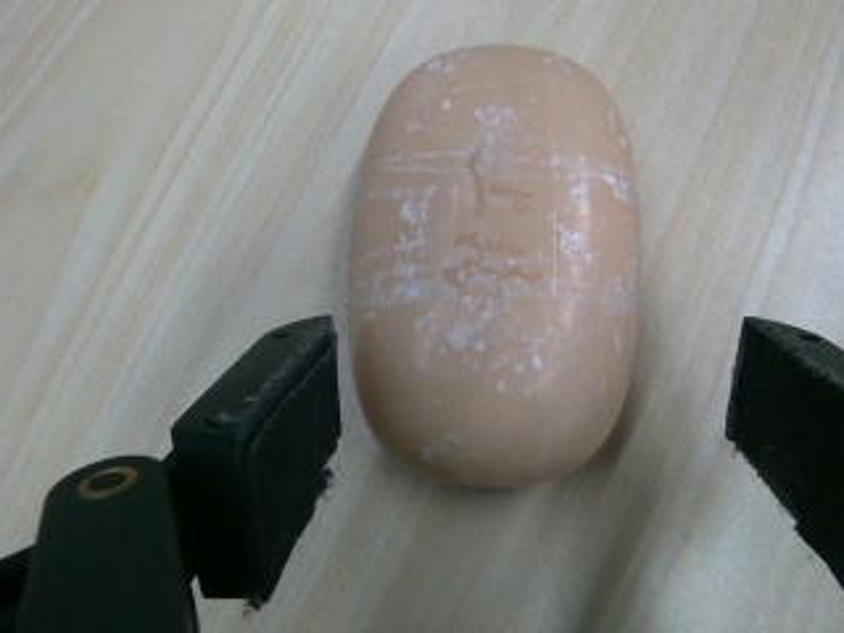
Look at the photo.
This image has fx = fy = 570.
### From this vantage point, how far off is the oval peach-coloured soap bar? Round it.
~4 inches

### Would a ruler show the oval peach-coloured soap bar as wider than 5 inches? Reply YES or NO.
NO

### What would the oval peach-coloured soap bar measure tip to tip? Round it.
~4 inches

